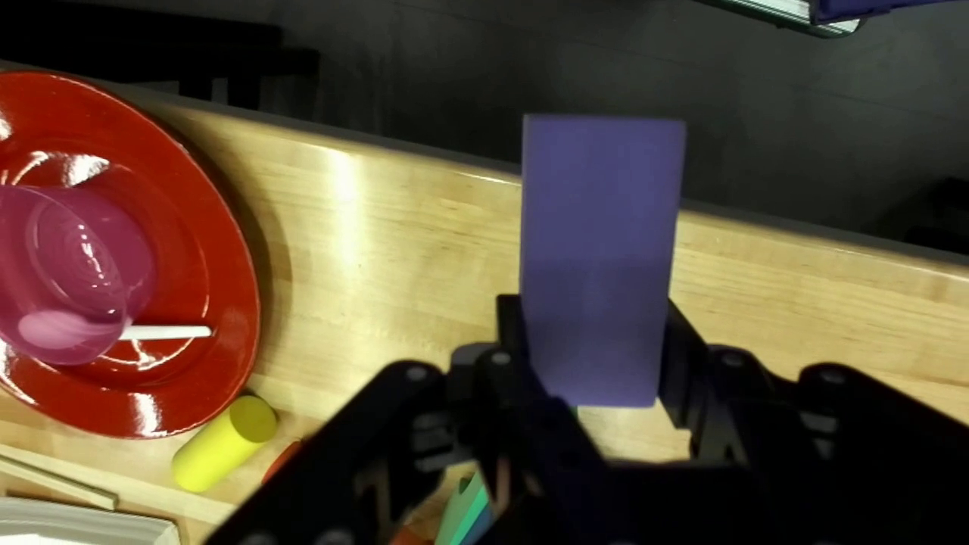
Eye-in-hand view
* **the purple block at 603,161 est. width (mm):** 37
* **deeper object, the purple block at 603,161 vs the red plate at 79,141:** red plate
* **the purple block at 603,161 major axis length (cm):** 7.3
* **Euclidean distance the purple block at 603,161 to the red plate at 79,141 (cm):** 36.0
